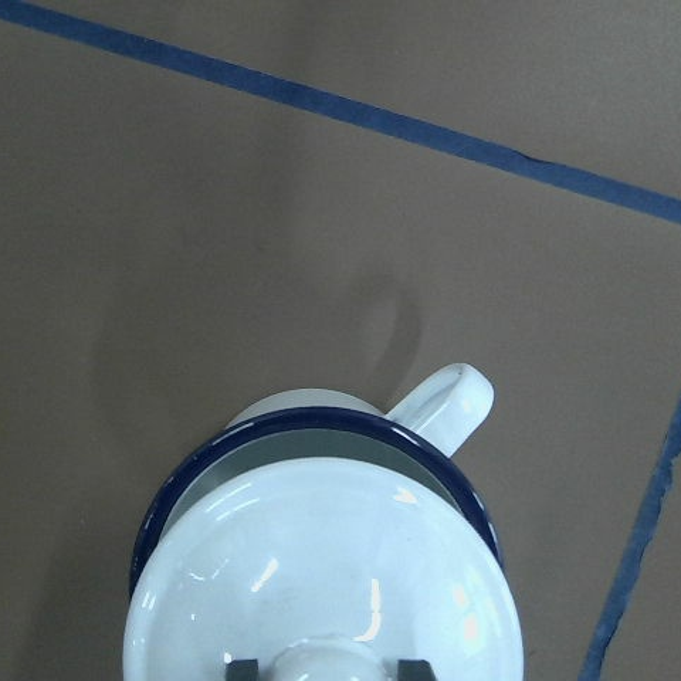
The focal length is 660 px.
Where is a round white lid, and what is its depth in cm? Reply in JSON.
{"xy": [311, 569], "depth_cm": 14.5}
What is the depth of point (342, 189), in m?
0.279
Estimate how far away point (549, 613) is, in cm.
29.2
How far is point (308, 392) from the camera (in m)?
0.281
